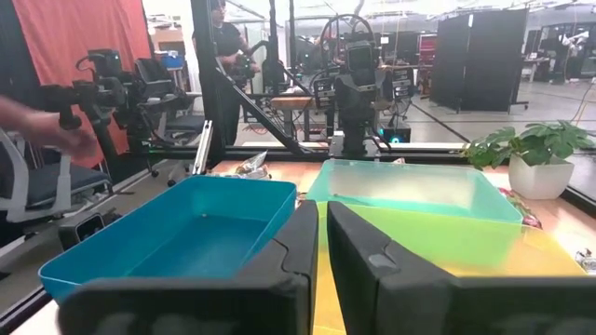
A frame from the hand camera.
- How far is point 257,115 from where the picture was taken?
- 774 millimeters
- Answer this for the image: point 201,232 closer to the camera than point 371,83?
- yes
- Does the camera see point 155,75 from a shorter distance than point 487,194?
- no
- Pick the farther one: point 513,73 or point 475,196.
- point 513,73
